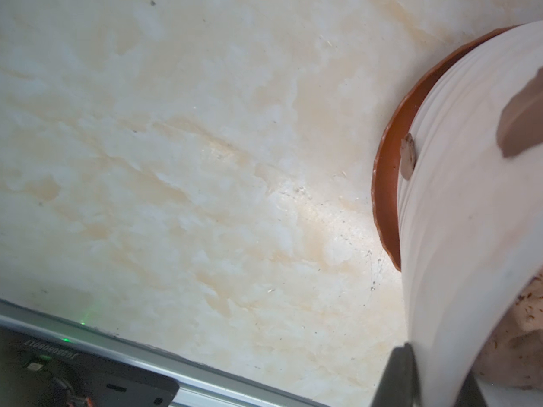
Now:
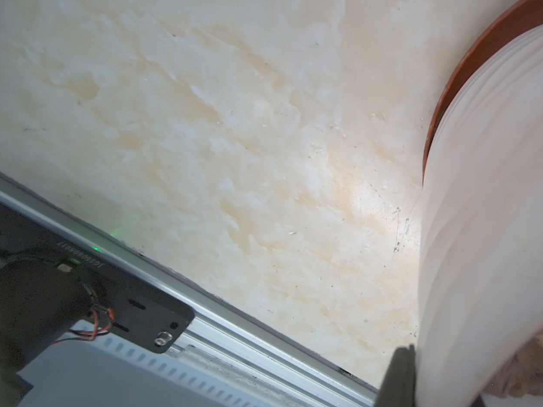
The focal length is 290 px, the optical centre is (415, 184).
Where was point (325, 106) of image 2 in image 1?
[289, 174]
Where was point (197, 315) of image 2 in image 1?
[181, 385]
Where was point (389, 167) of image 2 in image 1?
[356, 217]
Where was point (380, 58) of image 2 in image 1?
[334, 127]
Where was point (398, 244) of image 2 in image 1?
[373, 283]
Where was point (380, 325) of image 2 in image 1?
[368, 360]
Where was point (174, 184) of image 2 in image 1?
[146, 265]
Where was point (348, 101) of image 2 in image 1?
[310, 166]
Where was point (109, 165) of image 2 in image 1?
[75, 257]
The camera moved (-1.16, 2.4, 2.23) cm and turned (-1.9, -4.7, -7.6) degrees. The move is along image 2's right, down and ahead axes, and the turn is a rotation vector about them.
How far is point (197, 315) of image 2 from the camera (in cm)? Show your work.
In image 1: (181, 385)
Lens distortion: small, but non-square pixels can throw off triangulation
Depth ≈ 29.0 cm
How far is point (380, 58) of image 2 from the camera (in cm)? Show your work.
In image 1: (334, 127)
Lens distortion: small, but non-square pixels can throw off triangulation
Depth ≈ 18.2 cm
